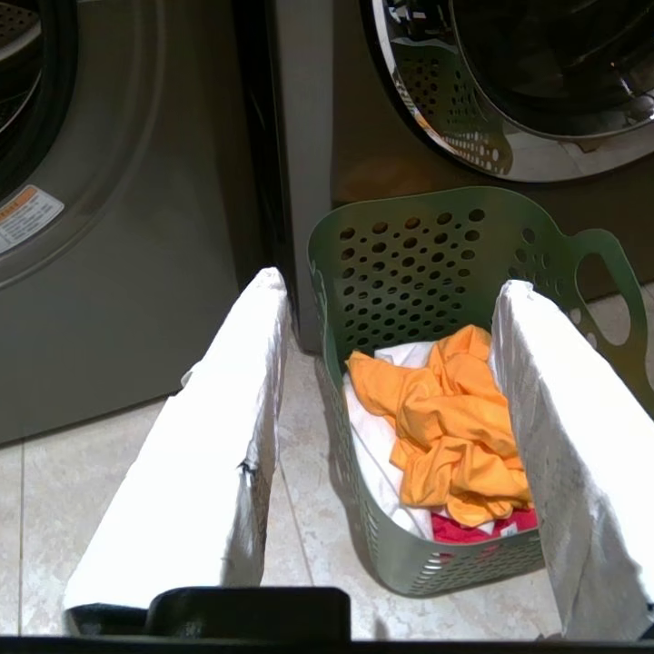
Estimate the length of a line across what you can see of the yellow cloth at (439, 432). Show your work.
Physical span ≈ 18.5 cm
Edge pixels: (423, 368), (463, 525)
Apparent span = sqrt((463 - 423)^2 + (525 - 368)^2) = 162 px
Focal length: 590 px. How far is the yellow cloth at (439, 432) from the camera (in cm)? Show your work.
Depth = focal length * physical span / apparent span = 590 * 18.5 / 162 = 67.4 cm
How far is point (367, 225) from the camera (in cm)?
67.1
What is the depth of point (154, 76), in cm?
49.5
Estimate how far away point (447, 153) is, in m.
0.617
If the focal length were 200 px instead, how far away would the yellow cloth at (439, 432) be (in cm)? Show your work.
Depth = focal length * physical span / apparent span = 200 * 18.5 / 162 = 22.8 cm
